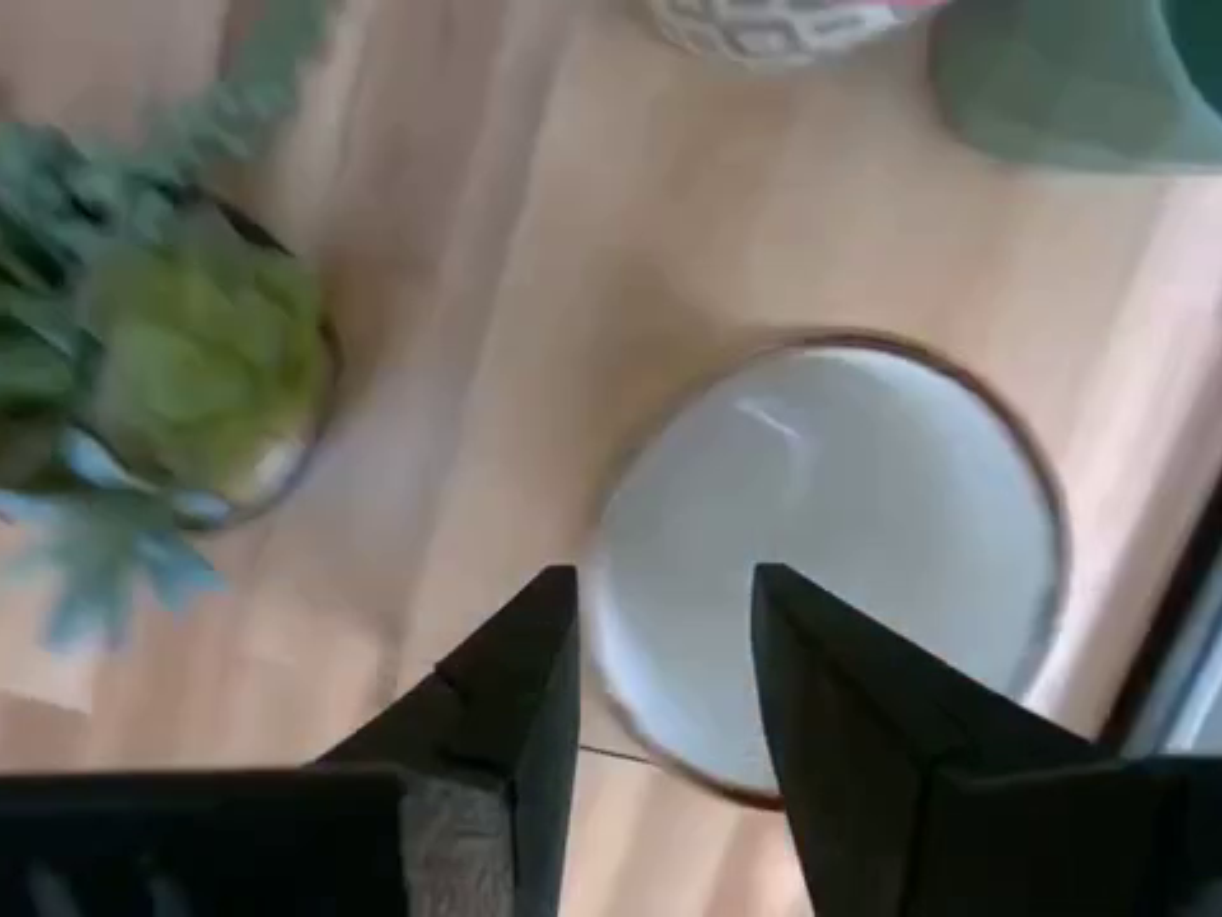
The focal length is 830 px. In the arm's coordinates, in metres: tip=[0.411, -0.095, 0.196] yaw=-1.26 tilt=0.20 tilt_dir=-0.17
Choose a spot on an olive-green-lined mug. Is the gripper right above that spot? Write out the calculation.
Olive-green-lined mug: at (1085, 85)
Spot straight below the gripper: (583, 431)
Error right in the picture ≈ 0.106 m
Error up in the picture ≈ 0.089 m
Picture right, in the arm's axes = (cos(yaw), sin(yaw)) = (cos(-1.26), sin(-1.26)) = (0.306, -0.952)
Picture up, in the arm's axes = (-sin(yaw), cos(yaw)) = (0.952, 0.306)
Move = error right × picture right + error up × picture up = 0.106 × (0.306, -0.952) + 0.089 × (0.952, 0.306) = (0.117, -0.074) m
Target = tip + move = (0.411, -0.095) + (0.117, -0.074) = (0.528, -0.169) m
Distance to move = √(0.117² + (-0.074)²) = 0.138 m
Lined up (within 0.02 m)? 0.138 ≥ 0.02, so no
